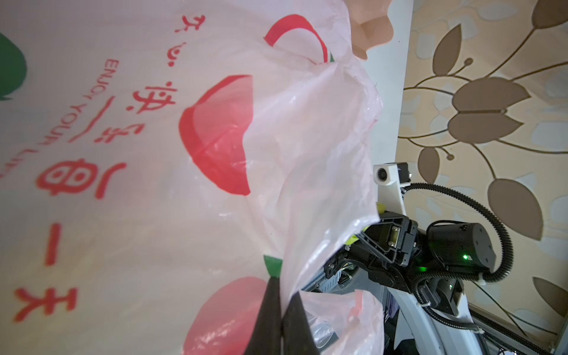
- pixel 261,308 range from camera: 3.0in
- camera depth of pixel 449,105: 22.2in
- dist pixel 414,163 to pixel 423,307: 18.9in
